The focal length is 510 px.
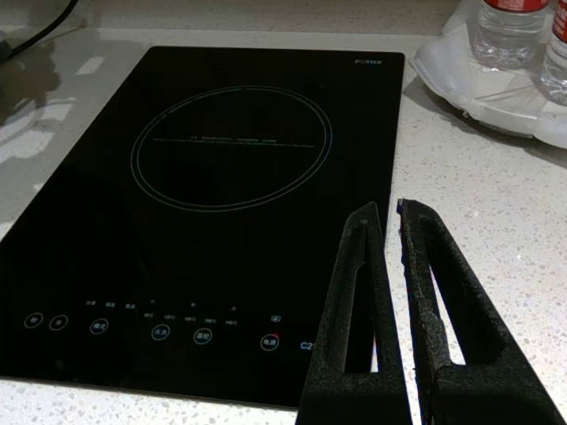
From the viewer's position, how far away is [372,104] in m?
0.52

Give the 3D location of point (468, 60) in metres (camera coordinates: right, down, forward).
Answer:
(0.184, -0.151, 0.490)

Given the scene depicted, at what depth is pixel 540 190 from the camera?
1.370 ft

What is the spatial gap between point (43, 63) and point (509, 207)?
573 millimetres

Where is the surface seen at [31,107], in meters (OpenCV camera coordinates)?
(-0.270, -0.113, 0.603)

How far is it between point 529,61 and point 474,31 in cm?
7.0

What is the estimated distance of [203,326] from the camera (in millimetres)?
365

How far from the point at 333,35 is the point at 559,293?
0.42m

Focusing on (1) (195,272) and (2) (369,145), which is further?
(2) (369,145)

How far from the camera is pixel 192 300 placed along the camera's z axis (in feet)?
1.26

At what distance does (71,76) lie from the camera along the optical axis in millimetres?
639

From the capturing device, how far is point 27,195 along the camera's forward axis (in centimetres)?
50.0

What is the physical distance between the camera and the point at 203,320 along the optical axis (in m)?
0.37

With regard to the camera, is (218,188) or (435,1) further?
(435,1)

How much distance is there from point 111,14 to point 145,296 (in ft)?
1.52

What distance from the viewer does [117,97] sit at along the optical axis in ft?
1.95

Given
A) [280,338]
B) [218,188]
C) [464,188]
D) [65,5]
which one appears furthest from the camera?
[65,5]

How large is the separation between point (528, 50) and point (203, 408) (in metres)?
0.43

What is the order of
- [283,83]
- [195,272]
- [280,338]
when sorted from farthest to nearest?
[283,83] > [195,272] > [280,338]

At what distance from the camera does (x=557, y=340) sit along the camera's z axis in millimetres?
322

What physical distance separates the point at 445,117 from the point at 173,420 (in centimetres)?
36.7

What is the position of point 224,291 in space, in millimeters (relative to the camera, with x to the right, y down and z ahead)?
(-42, 59, 384)
